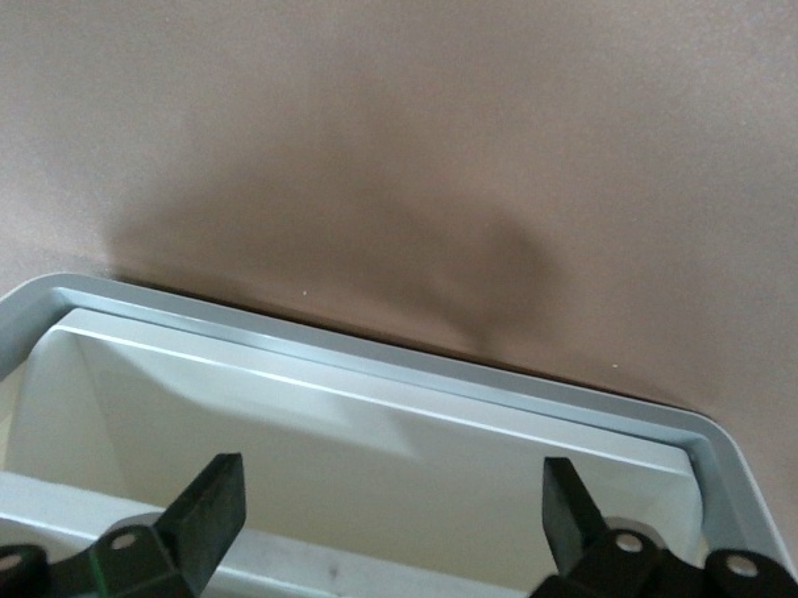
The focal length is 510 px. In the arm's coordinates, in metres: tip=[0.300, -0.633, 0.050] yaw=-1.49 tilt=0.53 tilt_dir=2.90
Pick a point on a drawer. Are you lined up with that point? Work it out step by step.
Drawer: pixel (381, 405)
Spot straight below the gripper: (393, 485)
Gap right in the image ~ -0.012 m
Gap up in the image ~ 0.006 m
Image right, in the arm's axes = (cos(yaw), sin(yaw)) = (cos(-1.49), sin(-1.49)) = (0.081, -0.997)
Image up, in the arm's axes = (-sin(yaw), cos(yaw)) = (0.997, 0.081)
Move = gap right * image right + gap up * image up = -0.012 * (0.081, -0.997) + 0.006 * (0.997, 0.081) = (0.005, 0.012) m
Goal = tip + move = (0.300, -0.633) + (0.005, 0.012) = (0.305, -0.621) m
Distance to move = sqrt(0.005**2 + 0.012**2) = 0.013 m
Lined up (within 0.02 m)? 0.013 < 0.02, so yes
